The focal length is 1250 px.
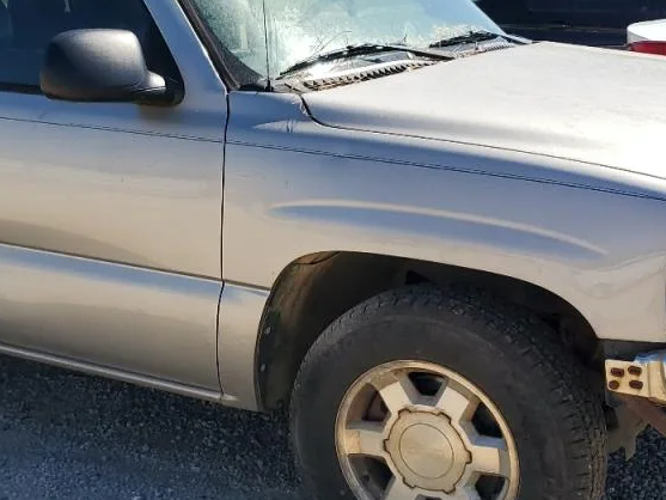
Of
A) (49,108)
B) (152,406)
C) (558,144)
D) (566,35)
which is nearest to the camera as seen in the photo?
(558,144)

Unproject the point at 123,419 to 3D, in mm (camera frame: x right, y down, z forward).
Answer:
(-795, 644, 4669)

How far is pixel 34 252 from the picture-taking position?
157 inches

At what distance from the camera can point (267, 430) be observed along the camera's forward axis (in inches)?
181

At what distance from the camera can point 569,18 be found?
10.0 meters

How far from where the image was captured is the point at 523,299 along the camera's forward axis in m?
3.43

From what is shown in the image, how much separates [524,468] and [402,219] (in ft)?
2.37

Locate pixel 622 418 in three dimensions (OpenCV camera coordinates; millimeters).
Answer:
(778, 456, 3450)

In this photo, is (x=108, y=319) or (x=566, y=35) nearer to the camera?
(x=108, y=319)

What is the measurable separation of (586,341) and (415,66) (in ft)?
3.46

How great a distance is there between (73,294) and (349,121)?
1.11 m

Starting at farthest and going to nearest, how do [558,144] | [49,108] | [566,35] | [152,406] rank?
[566,35] > [152,406] > [49,108] > [558,144]

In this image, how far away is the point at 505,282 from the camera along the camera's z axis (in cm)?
343

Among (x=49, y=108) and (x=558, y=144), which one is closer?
(x=558, y=144)

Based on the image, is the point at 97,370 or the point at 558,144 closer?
the point at 558,144

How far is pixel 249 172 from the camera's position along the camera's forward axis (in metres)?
3.53

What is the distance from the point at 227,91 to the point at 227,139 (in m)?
0.15

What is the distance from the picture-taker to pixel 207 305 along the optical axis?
3.67m

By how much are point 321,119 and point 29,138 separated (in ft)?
3.31

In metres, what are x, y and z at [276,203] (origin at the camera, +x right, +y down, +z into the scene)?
(-0.16, -0.13, 3.50)

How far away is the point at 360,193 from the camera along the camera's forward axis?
3.37 meters

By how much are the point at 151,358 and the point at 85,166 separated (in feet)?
2.07

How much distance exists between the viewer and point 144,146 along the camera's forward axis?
368 centimetres
